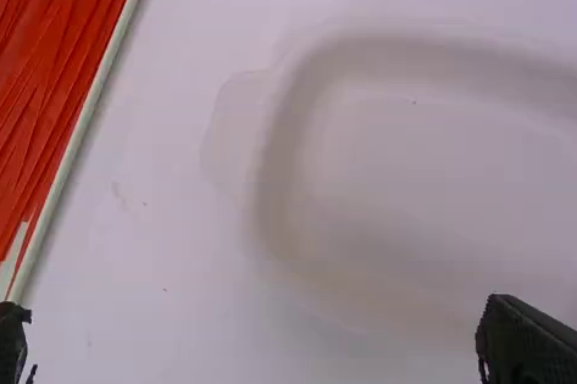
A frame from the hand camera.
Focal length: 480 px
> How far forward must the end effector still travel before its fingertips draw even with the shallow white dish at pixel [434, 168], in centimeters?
15.0 cm.
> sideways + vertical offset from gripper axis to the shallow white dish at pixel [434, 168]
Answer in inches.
3.7 in to the right, 1.8 in down.
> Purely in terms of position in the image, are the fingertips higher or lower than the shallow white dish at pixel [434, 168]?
Lower.
